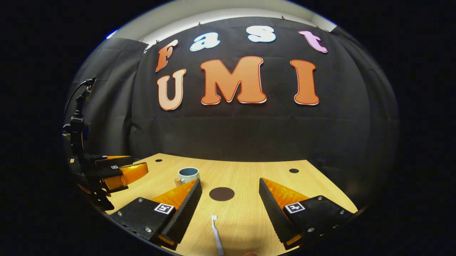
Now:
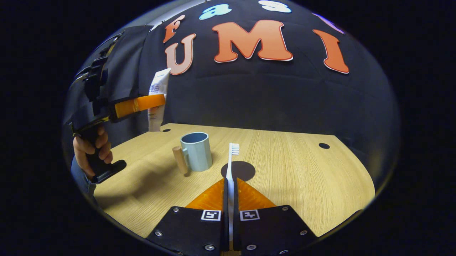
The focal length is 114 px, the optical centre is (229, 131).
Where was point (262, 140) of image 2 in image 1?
[241, 170]
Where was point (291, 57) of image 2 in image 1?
[265, 99]
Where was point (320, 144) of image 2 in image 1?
[290, 170]
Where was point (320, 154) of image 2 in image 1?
[289, 177]
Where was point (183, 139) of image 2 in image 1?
[180, 172]
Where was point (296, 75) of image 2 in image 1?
[268, 115]
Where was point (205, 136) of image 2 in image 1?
[196, 170]
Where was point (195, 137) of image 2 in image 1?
[189, 171]
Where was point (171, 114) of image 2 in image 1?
[163, 145]
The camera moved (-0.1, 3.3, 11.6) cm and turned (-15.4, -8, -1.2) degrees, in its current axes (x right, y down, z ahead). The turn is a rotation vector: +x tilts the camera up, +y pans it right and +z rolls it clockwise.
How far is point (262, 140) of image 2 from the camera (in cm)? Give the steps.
Match in image 1: (241, 170)
Lens distortion: too large to triangulate
Estimated depth ≈ 43.3 cm
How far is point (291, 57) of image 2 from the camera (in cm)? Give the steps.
Match in image 1: (265, 99)
Lens distortion: too large to triangulate
Estimated depth ≈ 31.8 cm
